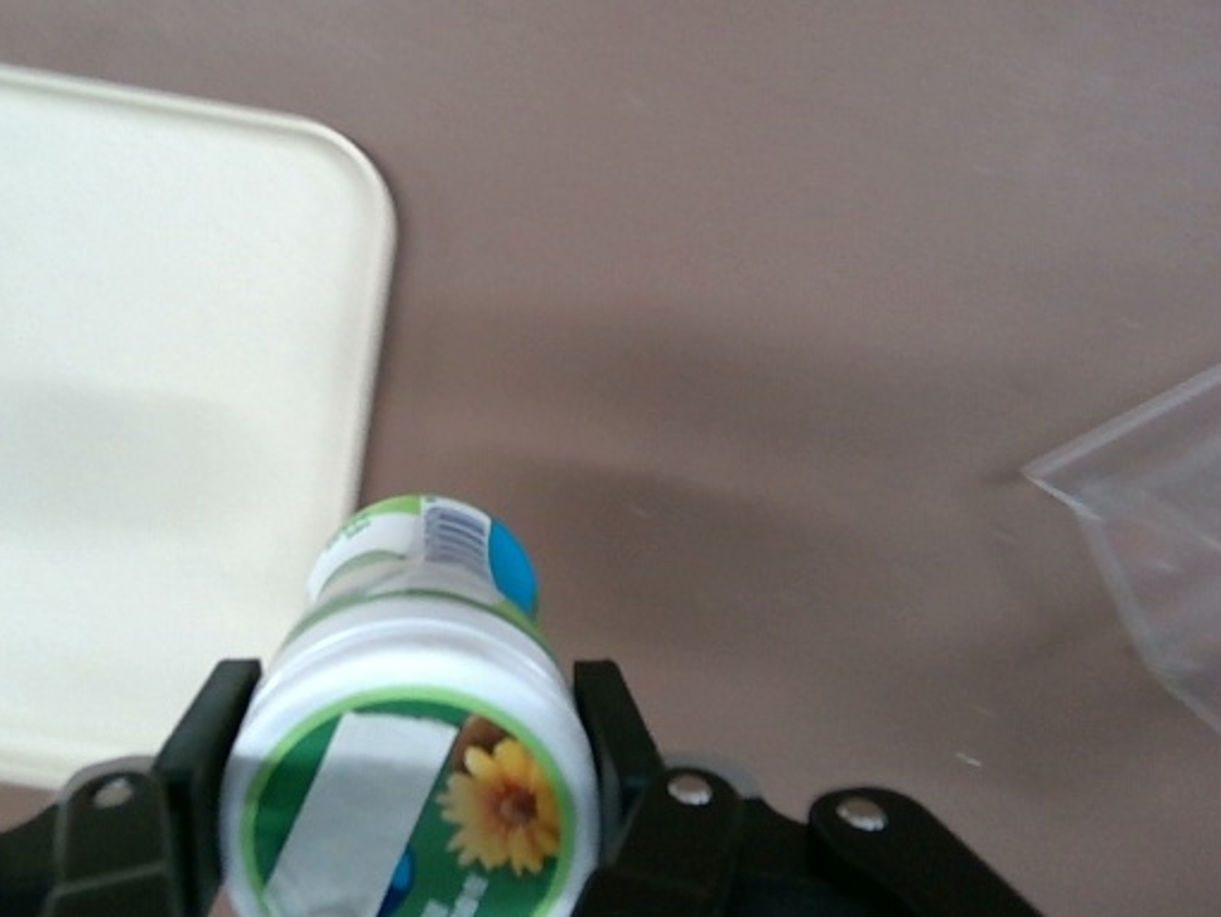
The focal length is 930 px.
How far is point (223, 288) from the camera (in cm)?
32.4
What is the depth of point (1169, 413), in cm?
33.6
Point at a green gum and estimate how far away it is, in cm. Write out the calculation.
Pixel: (412, 767)
Edge pixels: (243, 721), (580, 721)
Span in pixels = 580 − 243 = 337 px
Physical span ≈ 4.7 cm
Depth = focal length × physical span / span in pixels = 930 × 4.7 / 337 = 13.0 cm
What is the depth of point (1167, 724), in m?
0.366
